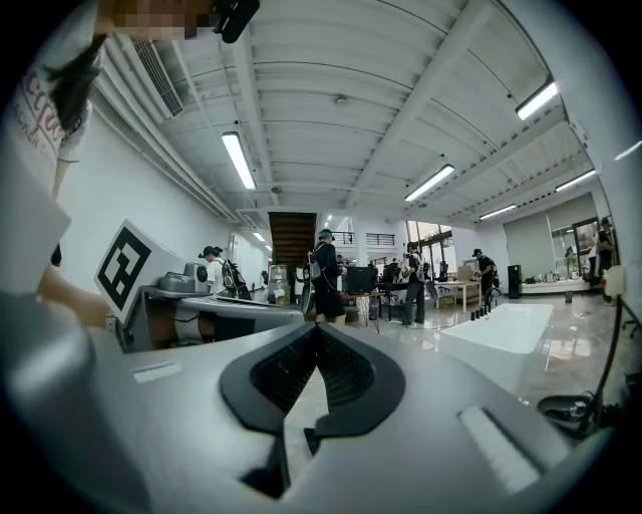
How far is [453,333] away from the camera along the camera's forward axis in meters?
0.80

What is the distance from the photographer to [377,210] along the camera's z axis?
11.195 feet

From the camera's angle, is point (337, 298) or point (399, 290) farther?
point (399, 290)

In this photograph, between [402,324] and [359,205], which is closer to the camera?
[402,324]

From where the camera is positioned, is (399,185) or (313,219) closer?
(399,185)

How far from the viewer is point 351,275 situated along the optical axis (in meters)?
2.29

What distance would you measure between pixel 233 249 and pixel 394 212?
433.5cm

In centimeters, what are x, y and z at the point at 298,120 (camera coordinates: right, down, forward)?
(-25.7, -148.5, 133.4)

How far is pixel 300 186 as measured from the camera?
265.7 centimetres

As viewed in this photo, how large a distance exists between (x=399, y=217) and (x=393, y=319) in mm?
2441

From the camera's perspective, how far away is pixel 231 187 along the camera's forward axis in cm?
247.7

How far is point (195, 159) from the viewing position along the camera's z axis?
5.357 feet

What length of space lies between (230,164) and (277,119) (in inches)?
41.84

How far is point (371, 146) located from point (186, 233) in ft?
10.49

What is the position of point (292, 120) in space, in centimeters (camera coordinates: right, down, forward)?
(-32.4, -148.7, 132.9)

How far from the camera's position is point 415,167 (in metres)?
1.95

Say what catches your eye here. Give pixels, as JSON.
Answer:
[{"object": "tub", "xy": [501, 326]}]

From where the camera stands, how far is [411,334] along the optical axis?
2025mm
